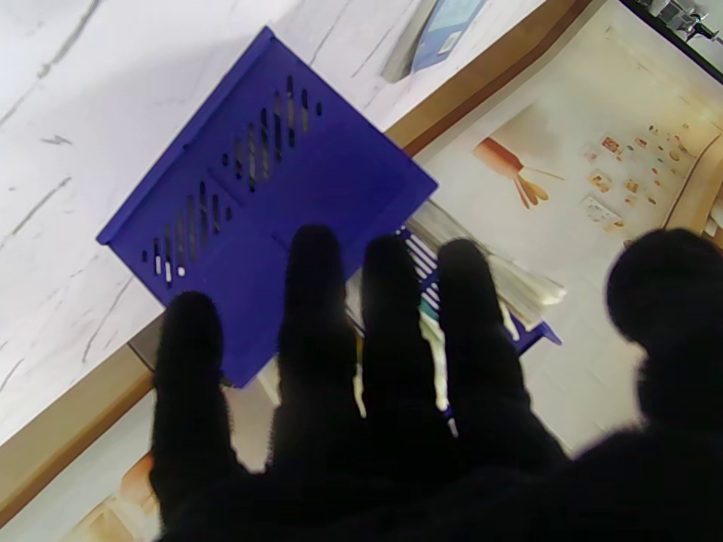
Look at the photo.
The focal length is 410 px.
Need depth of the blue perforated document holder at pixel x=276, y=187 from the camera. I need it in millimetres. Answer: About 222 mm
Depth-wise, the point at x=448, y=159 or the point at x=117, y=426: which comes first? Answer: The point at x=117, y=426
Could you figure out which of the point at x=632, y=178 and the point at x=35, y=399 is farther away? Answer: The point at x=632, y=178
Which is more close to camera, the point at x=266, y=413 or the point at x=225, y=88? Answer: The point at x=225, y=88
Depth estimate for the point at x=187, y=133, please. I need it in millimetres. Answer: About 226 mm
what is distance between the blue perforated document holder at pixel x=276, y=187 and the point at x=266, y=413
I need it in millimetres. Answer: About 379 mm
